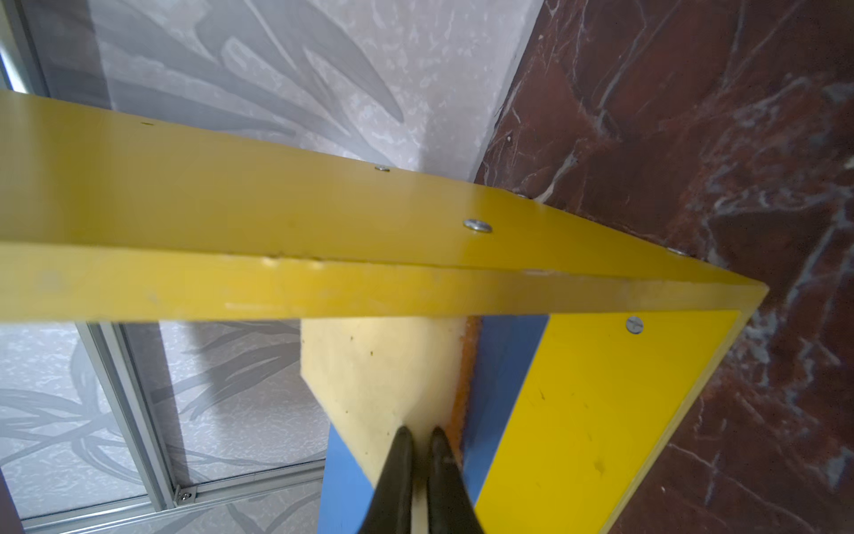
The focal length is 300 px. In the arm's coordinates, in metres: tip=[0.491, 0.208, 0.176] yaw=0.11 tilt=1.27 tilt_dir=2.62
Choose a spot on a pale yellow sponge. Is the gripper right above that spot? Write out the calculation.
Pale yellow sponge: at (383, 370)
Going straight down, the gripper lands at: (471, 430)
Offset right in the image ≈ -0.004 m
Offset up in the image ≈ 0.020 m
Image right, in the arm's axes = (cos(yaw), sin(yaw)) = (cos(0.11), sin(0.11)) = (0.994, 0.110)
Image up, in the arm's axes = (-sin(yaw), cos(yaw)) = (-0.110, 0.994)
Move = offset right · image right + offset up · image up = -0.004 · (0.994, 0.110) + 0.020 · (-0.110, 0.994) = (-0.006, 0.019) m
Goal = tip + move = (0.491, 0.208) + (-0.006, 0.019) = (0.485, 0.227) m
Distance to move = √((-0.006)² + 0.019²) = 0.01992 m
Lined up (within 0.02 m)? 0.01992 < 0.02, so yes
